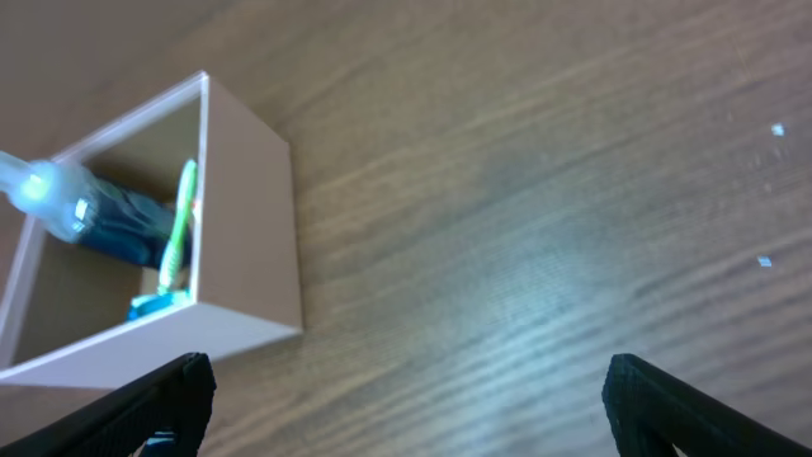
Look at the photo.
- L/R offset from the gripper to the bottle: 23.9 cm to the left.
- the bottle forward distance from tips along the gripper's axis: 21.9 cm.
